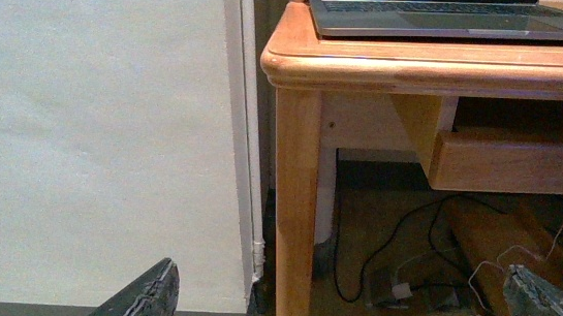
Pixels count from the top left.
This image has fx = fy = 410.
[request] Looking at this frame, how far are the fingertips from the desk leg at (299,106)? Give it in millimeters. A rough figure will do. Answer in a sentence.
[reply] Measured from the fingertips, the desk leg at (299,106) is 249 mm away.
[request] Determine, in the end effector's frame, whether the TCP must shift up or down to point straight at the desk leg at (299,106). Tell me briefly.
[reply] Go down.
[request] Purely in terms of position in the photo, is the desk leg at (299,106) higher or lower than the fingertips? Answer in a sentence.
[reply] The desk leg at (299,106) is higher in the photo.
